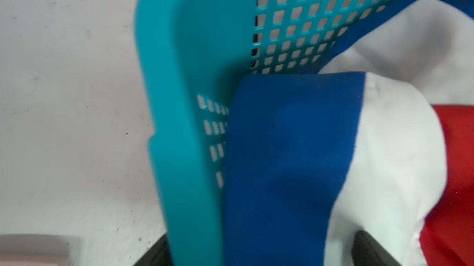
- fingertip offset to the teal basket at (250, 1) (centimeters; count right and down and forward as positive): -0.6, -8.5, 5.1
